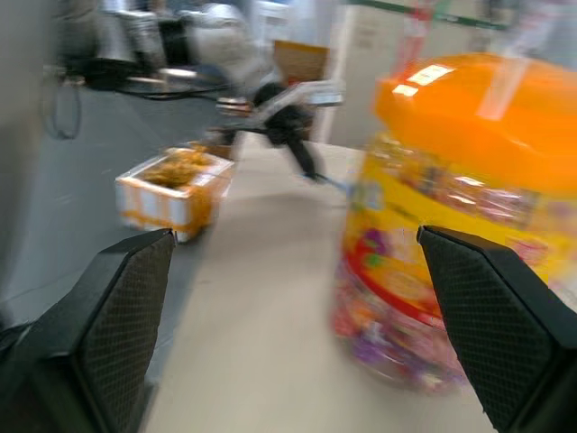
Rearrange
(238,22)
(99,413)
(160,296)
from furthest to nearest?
1. (238,22)
2. (160,296)
3. (99,413)

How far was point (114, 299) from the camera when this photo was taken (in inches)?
2.55

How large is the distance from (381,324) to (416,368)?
0.038 m

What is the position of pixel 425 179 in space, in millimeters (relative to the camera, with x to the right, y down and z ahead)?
(78, -20, 194)

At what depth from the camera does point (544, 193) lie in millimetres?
161

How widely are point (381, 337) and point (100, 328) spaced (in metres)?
0.230

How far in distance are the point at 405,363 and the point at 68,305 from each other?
0.240 metres

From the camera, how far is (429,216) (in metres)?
0.197

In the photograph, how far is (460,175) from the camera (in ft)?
0.588

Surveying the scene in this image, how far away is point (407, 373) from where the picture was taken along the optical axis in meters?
0.251

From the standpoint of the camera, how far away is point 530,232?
0.172 m

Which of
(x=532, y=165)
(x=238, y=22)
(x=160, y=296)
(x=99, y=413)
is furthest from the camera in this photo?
(x=238, y=22)

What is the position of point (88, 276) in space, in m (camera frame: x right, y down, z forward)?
(-0.039, 0.012, 0.070)

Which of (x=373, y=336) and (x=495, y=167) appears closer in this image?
(x=495, y=167)

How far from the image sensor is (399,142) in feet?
0.700

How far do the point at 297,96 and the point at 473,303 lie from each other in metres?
0.393

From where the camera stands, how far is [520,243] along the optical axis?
0.176 m

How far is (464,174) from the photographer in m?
0.178

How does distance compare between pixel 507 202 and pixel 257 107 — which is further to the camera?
pixel 257 107

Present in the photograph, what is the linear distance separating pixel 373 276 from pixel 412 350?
0.187ft

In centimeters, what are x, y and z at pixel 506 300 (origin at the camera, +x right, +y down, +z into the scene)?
(4.2, 1.6, 6.5)

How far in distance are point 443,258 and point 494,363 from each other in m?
0.029

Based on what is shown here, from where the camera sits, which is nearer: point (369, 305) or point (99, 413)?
point (99, 413)
